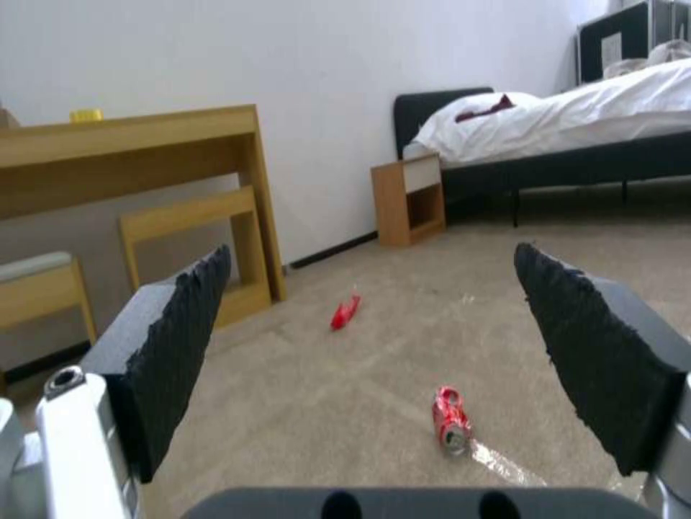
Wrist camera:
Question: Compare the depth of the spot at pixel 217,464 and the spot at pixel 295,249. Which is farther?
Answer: spot at pixel 295,249

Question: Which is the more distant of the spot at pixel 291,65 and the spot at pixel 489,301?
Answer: spot at pixel 291,65

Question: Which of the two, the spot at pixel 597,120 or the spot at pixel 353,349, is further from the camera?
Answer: spot at pixel 597,120

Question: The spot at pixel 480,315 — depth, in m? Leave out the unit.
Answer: 1.25

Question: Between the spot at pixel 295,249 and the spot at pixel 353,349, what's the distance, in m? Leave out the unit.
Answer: 1.32

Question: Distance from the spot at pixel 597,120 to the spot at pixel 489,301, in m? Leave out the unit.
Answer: 1.08

